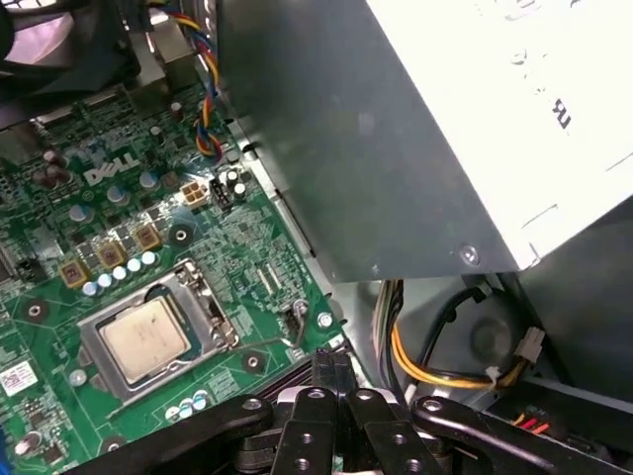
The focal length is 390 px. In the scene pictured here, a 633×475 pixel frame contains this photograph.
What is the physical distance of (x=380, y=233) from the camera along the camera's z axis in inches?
5.15

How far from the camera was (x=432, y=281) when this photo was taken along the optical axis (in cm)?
24.1

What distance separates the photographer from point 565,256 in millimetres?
194

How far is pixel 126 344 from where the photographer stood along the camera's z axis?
185mm

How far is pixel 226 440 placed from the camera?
0.311ft

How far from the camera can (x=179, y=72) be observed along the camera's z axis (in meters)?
0.20

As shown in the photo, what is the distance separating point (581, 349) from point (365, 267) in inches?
5.89

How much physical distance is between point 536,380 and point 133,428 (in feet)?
0.73

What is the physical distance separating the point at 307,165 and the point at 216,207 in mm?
68

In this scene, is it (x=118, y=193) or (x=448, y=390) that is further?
(x=448, y=390)

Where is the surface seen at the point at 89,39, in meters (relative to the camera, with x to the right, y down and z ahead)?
(-0.079, -0.072, 0.135)

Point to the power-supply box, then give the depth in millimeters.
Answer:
(397, 140), 95 millimeters

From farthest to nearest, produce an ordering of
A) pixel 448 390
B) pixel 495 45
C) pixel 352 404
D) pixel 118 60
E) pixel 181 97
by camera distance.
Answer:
1. pixel 448 390
2. pixel 181 97
3. pixel 118 60
4. pixel 352 404
5. pixel 495 45

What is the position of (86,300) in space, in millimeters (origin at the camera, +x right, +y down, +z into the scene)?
(-111, 27, 189)

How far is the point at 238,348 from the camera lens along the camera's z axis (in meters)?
0.20

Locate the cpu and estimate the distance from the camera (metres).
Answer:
(145, 332), 0.187 metres

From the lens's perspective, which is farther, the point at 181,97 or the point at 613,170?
the point at 181,97

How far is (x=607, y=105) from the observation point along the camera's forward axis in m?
0.09
